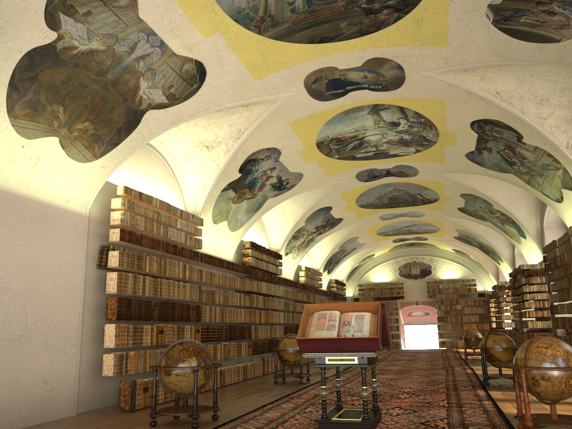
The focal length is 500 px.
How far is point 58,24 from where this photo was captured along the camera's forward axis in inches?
308

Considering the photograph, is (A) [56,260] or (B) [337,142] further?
(B) [337,142]

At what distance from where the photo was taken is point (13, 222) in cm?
870

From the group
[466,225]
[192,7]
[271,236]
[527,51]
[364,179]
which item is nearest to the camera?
[192,7]

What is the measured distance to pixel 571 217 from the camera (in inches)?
567

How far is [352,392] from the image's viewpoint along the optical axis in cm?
1214

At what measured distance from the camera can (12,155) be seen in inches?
338

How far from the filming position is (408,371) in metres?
17.4

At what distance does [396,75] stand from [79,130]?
7.21 meters

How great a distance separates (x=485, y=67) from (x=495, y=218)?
12439 millimetres

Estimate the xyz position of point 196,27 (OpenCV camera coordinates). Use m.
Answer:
(-1.67, -3.67, 9.21)

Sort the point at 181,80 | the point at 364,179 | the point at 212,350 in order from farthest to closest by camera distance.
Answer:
1. the point at 364,179
2. the point at 212,350
3. the point at 181,80

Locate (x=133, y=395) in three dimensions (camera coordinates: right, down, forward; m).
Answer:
(-3.08, 3.45, 10.00)

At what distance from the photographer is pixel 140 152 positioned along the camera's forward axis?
12.9 meters

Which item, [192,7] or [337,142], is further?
[337,142]

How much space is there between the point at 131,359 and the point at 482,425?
711 cm

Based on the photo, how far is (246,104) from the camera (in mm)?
12341

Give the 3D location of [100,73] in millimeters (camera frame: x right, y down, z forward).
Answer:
(-3395, -2759, 9053)

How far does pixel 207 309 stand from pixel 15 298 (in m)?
6.43

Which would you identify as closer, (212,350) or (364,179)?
(212,350)

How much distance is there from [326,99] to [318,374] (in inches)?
378

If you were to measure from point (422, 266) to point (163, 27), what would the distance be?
31.8m

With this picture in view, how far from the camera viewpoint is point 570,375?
675 cm
